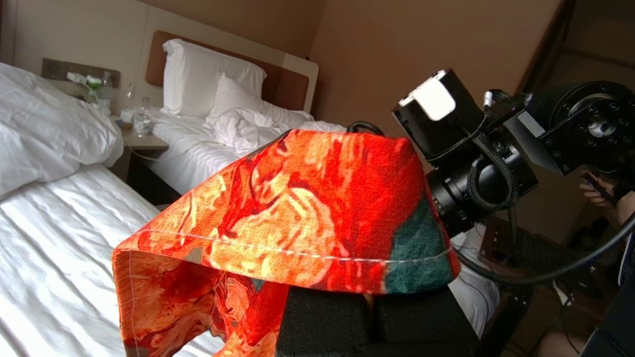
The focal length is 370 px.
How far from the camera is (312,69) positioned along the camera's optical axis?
107.79 inches

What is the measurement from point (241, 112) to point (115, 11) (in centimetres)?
74.4

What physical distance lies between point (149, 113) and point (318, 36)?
1.679m

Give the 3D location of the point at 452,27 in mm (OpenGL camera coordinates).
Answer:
(909, 1014, -2483)

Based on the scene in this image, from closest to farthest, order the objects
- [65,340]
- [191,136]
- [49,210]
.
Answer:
[65,340] < [49,210] < [191,136]

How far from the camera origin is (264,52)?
8.723 ft

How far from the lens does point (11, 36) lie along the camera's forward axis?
1.470m

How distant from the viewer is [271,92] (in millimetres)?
2862

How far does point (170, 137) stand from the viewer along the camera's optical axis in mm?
1794

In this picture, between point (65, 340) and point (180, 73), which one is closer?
point (65, 340)

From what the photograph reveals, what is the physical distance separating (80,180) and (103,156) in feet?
0.368

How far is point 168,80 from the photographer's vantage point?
2.003 meters

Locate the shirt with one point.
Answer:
(303, 217)

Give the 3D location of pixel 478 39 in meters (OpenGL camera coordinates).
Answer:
(1.051, 0.910, -2.406)

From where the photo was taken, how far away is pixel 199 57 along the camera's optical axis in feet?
6.796

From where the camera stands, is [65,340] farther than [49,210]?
No

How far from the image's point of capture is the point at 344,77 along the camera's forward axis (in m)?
2.978

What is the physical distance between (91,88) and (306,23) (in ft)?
5.683
